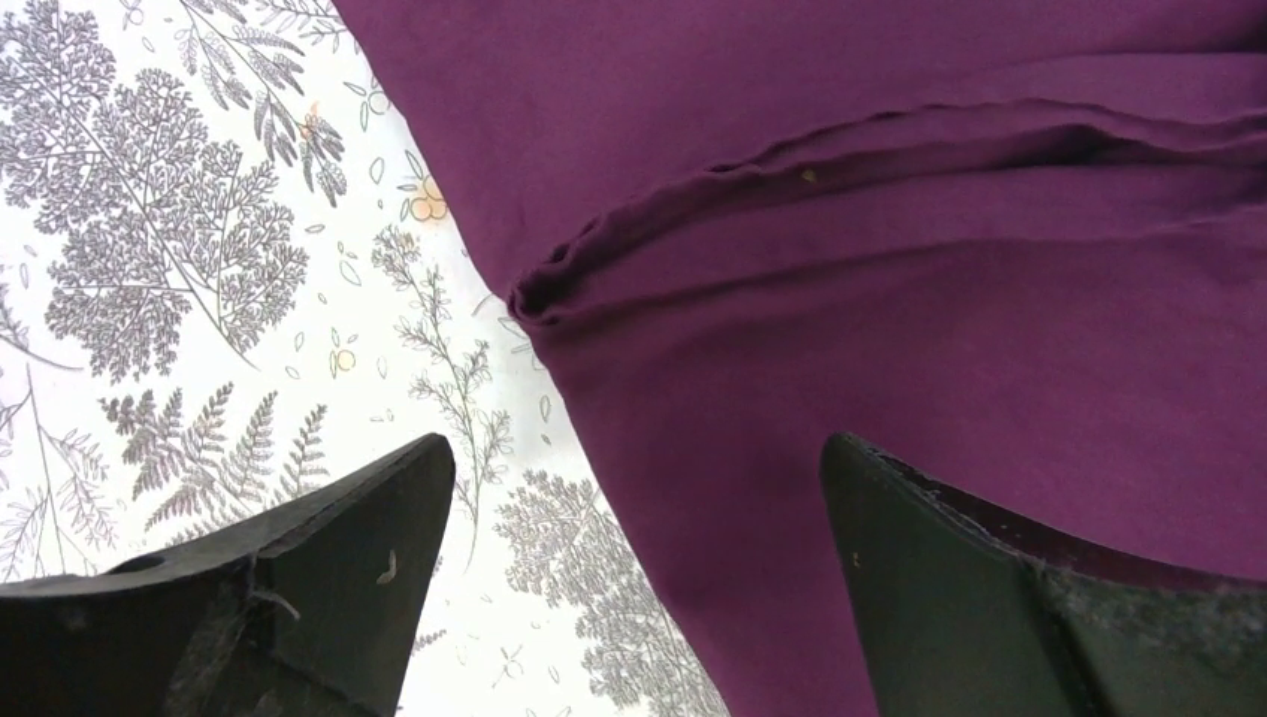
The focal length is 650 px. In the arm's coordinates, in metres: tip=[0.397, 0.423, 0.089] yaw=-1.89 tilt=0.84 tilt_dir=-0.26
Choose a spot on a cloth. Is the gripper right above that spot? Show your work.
Cloth: pixel (877, 220)
Going straight down, the gripper lands at: (640, 435)
Error right in the image ≈ 0.057 m
Error up in the image ≈ 0.053 m
Image right, in the arm's axes = (cos(yaw), sin(yaw)) = (cos(-1.89), sin(-1.89)) = (-0.314, -0.949)
Image up, in the arm's axes = (-sin(yaw), cos(yaw)) = (0.949, -0.314)
Move = error right * image right + error up * image up = 0.057 * (-0.314, -0.949) + 0.053 * (0.949, -0.314) = (0.032, -0.071) m
New position = tip + move = (0.397, 0.423) + (0.032, -0.071) = (0.429, 0.352) m
Distance to move = sqrt(0.032^2 + (-0.071)^2) = 0.078 m
Lined up (within 0.02 m)? 0.078 >= 0.02, so no
